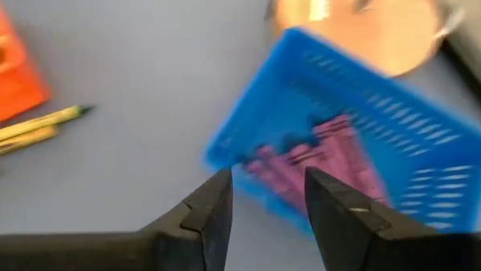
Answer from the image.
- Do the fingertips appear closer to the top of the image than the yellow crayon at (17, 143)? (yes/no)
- No.
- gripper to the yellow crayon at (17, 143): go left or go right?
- Hmm, left.
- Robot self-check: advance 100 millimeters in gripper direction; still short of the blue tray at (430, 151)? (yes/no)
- no
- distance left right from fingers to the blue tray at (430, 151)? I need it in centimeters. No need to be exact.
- Should be 13 centimeters to the right.
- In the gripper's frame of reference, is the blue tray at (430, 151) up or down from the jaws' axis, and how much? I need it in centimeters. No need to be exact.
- It's 2 centimeters down.
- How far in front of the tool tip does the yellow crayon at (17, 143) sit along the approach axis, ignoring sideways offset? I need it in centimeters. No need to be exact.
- That'd be 8 centimeters.
